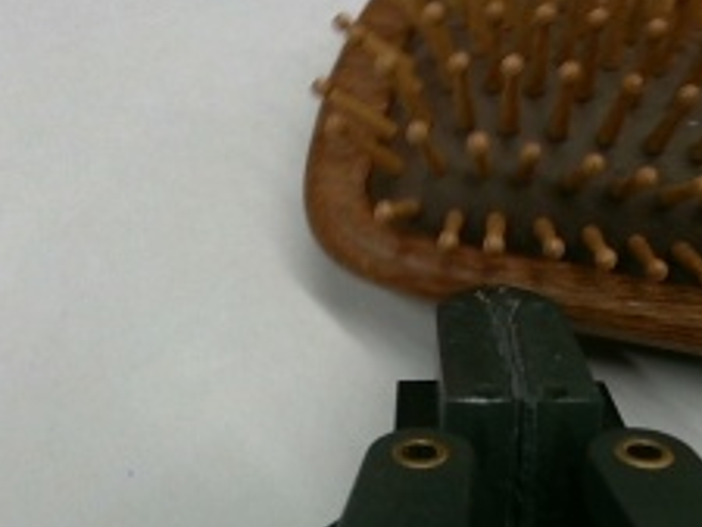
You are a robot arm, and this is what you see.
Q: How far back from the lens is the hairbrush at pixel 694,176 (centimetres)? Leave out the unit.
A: 9.3
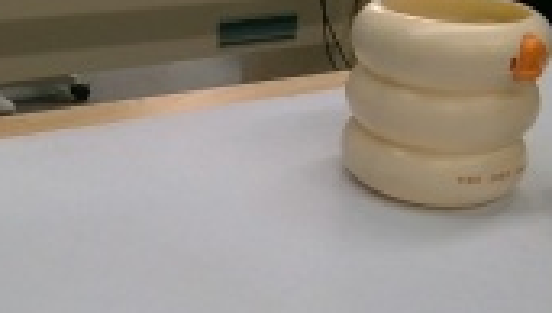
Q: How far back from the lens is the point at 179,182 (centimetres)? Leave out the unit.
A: 40.6
